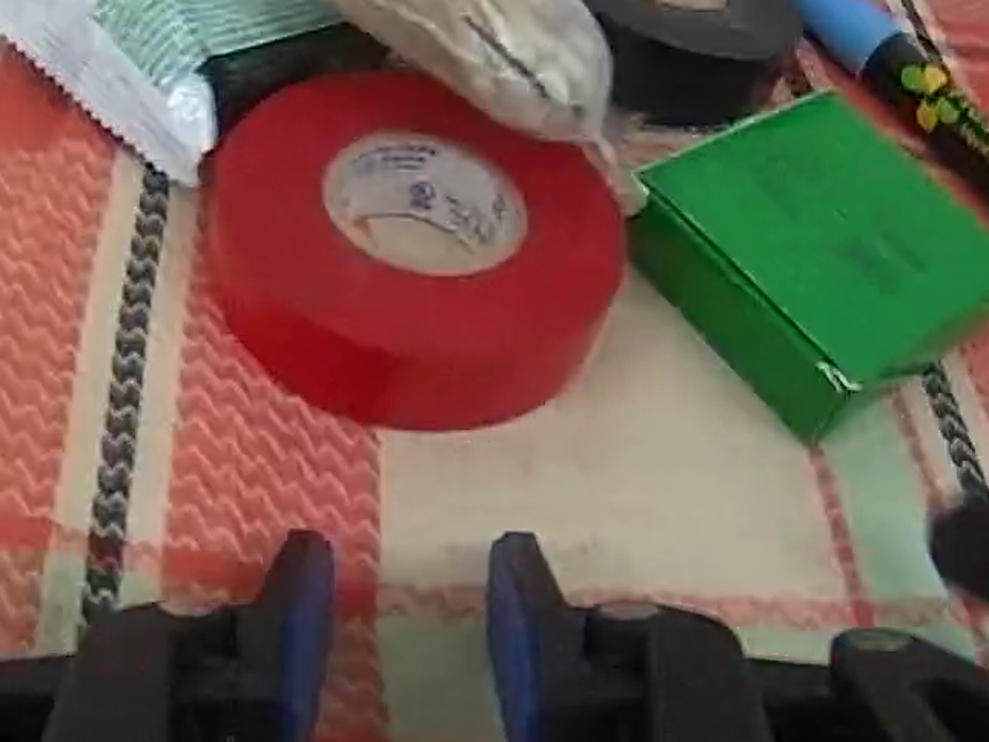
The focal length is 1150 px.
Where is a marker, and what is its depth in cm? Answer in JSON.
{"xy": [857, 31], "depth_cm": 27.3}
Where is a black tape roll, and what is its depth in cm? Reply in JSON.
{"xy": [704, 31], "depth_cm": 24.9}
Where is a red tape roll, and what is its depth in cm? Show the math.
Position in the image: (421, 266)
Endpoints: (214, 166), (590, 346)
Apparent span = √((590 − 214)² + (346 − 166)²) = 417 px
Actual span ≈ 7.0 cm
Depth = focal length × actual span ÷ apparent span = 1150 × 7.0 ÷ 417 = 19.3 cm
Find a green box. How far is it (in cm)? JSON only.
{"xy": [814, 252], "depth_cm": 20.1}
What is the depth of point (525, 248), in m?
0.194
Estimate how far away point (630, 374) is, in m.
0.199
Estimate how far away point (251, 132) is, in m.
0.200
